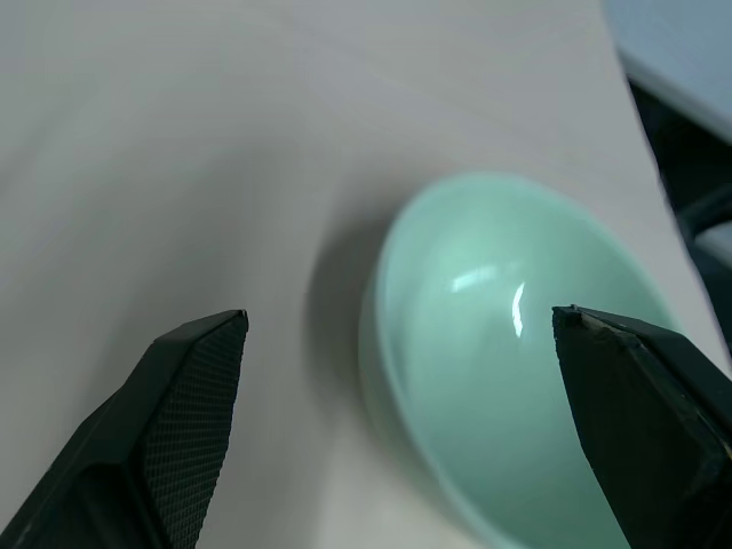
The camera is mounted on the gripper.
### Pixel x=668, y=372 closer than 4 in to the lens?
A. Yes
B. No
A

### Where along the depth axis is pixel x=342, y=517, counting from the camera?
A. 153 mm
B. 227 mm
A

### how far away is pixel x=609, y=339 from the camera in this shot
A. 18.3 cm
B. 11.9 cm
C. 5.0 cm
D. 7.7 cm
D

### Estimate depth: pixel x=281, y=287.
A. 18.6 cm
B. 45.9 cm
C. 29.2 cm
A

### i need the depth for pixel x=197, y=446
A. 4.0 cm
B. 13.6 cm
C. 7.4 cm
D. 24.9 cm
C

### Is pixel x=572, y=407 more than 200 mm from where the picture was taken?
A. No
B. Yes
A

